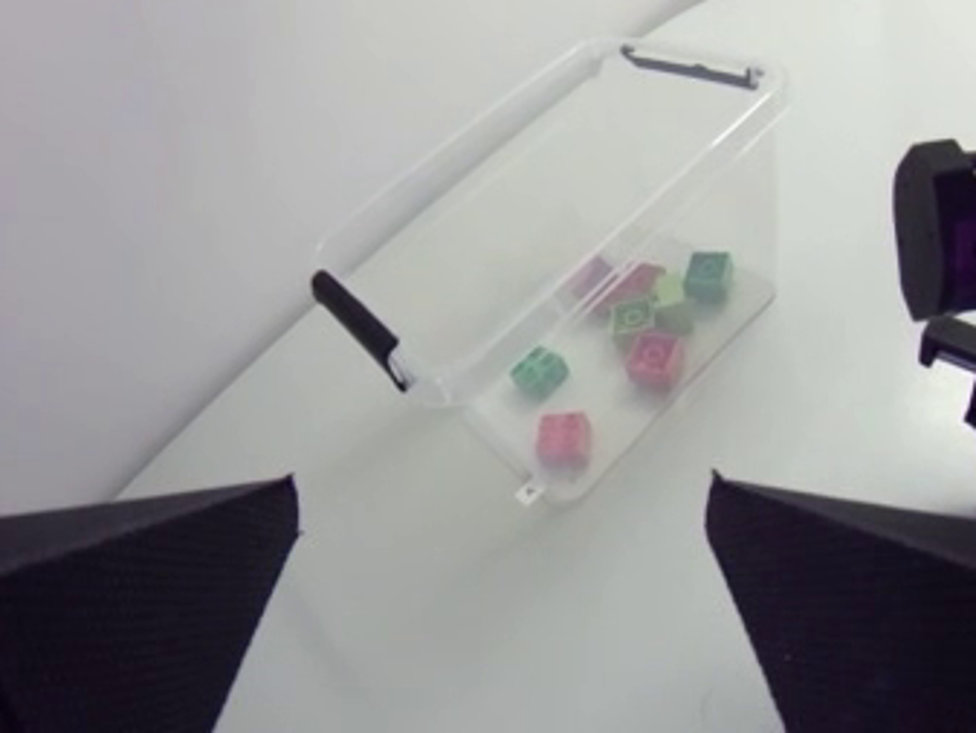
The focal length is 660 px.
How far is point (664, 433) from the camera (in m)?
0.427
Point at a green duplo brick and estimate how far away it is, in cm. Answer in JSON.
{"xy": [543, 372], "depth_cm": 33.3}
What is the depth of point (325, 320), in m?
0.677
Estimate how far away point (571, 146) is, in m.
0.486
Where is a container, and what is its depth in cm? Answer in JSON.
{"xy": [600, 186], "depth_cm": 51.4}
